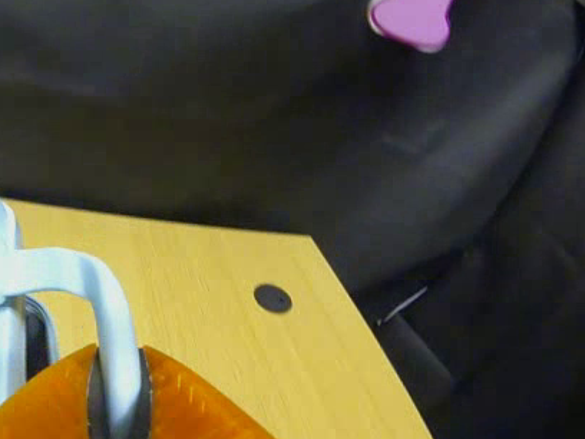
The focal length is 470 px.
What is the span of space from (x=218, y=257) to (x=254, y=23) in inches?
14.49

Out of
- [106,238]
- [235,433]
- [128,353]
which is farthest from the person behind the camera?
[106,238]

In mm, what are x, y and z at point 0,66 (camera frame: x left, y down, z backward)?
(294, -179, -372)

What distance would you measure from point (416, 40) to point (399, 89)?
0.083 m

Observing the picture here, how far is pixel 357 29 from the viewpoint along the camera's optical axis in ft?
1.743

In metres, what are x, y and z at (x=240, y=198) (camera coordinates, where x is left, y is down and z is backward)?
(0.074, -0.033, -0.643)

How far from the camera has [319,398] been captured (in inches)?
20.94

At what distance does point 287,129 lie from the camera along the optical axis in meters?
0.591

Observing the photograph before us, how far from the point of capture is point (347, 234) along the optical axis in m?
0.790

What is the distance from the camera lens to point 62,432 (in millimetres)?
88

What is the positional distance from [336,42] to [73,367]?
52.2cm

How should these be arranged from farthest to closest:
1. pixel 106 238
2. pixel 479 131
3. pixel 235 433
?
pixel 479 131 > pixel 106 238 > pixel 235 433

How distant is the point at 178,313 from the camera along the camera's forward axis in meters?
0.536

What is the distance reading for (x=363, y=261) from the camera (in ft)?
2.834

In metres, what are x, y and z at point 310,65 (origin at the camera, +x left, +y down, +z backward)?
(-0.031, -0.211, -0.538)

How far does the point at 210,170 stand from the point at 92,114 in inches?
7.08

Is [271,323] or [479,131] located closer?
[271,323]

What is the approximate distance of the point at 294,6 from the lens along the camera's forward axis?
0.476 metres

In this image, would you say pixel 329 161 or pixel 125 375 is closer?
pixel 125 375

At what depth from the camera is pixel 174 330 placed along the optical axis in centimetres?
51.2

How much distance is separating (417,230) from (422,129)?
24.7 cm

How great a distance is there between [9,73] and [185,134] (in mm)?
225
